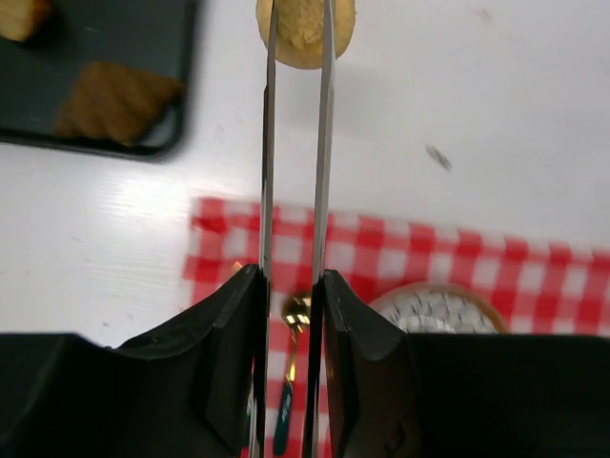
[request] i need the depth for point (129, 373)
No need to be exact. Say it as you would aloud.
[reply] Forty-five millimetres.
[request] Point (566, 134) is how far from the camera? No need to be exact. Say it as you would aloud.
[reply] Four hundred thirty-one millimetres.
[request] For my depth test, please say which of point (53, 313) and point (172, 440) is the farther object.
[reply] Point (53, 313).
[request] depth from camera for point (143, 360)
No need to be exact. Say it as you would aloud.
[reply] Forty-three millimetres.
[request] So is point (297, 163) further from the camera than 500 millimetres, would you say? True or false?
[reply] False.
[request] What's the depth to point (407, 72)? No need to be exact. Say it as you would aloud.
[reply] Four hundred five millimetres.
